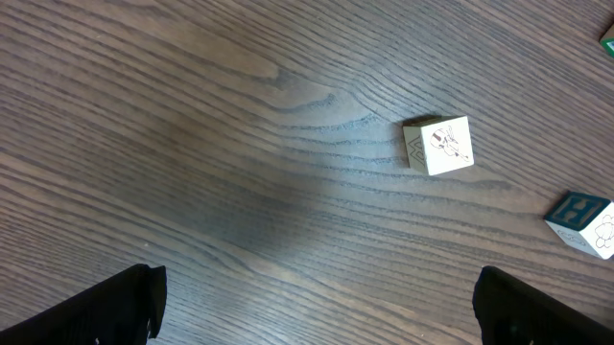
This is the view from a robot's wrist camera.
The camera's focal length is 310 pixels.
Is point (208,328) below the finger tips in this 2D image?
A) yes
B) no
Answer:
A
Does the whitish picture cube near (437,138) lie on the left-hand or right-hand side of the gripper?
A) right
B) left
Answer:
A
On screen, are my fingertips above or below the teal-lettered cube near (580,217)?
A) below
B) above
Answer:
A
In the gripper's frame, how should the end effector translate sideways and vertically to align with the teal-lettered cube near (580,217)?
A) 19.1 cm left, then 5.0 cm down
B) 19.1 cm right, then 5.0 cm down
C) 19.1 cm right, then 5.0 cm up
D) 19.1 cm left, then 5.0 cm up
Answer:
B
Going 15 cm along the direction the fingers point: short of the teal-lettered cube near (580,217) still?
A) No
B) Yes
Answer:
A
